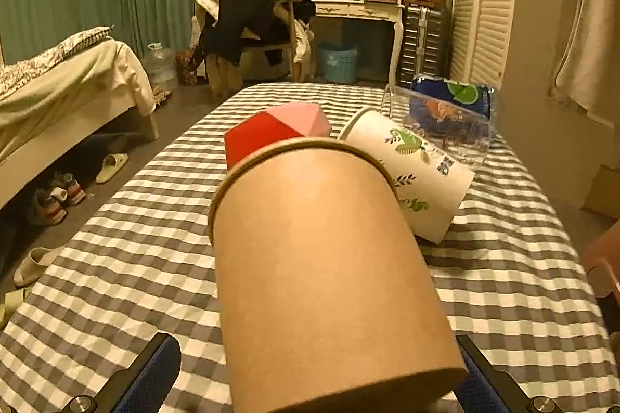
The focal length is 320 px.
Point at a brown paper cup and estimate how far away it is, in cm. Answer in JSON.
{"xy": [323, 275], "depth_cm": 8.1}
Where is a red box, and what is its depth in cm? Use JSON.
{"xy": [276, 132], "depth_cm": 19.7}
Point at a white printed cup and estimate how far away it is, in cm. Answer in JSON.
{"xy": [414, 179], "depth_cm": 17.1}
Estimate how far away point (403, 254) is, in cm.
9.2
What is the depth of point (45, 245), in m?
0.932
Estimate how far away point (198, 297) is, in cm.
16.6
